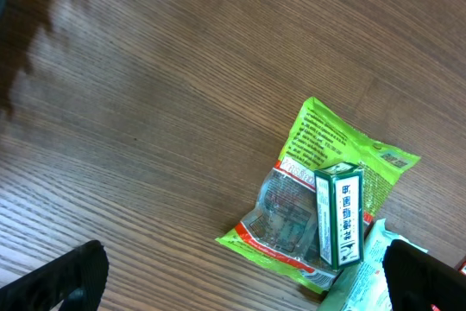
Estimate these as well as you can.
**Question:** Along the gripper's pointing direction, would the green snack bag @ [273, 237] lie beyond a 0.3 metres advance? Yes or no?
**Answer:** no

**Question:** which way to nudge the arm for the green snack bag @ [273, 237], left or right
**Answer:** right

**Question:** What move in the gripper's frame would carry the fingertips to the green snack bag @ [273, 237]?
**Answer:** right by 0.024 metres; down by 0.104 metres; forward by 0.124 metres

